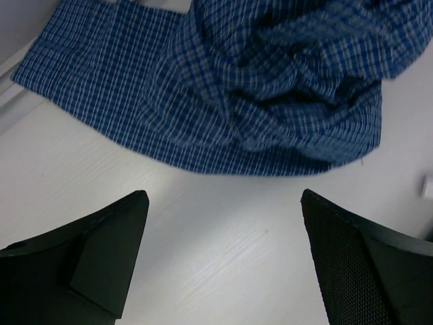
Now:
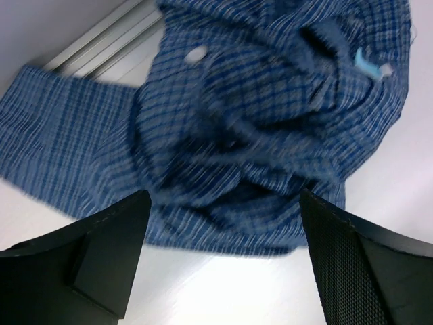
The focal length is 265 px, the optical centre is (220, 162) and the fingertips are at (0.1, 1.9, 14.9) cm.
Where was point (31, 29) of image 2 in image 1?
out of view
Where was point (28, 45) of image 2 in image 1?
out of view
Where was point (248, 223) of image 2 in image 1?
[302, 122]
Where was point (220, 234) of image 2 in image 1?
[280, 129]
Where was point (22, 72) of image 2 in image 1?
out of view
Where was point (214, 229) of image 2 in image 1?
[275, 122]
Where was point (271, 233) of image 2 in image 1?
[324, 132]
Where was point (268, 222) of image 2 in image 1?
[321, 121]
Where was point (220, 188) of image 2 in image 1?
[283, 80]
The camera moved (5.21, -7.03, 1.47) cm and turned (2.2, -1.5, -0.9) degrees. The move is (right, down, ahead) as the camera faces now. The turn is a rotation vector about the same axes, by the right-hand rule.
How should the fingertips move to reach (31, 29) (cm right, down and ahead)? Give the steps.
In image 1: out of view, so can't triangulate
Estimated depth ≈ 22.8 cm
Right of the camera ≈ -16.4 cm
Down from the camera ≈ -11.6 cm
From the fingertips = (right, down, depth) - fingertips = (-16.4, -11.6, 22.8) - (0.1, 1.9, 14.9) = (-16.5, -13.5, 7.9) cm
Between the fingers? no
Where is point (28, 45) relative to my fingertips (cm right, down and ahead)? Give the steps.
In image 1: out of view, so can't triangulate
Estimated depth ≈ 23.9 cm
Right of the camera ≈ -17.6 cm
Down from the camera ≈ -10.7 cm
From the fingertips = (right, down, depth) - fingertips = (-17.6, -10.7, 23.9) - (0.1, 1.9, 14.9) = (-17.7, -12.6, 9.0) cm
Between the fingers? no
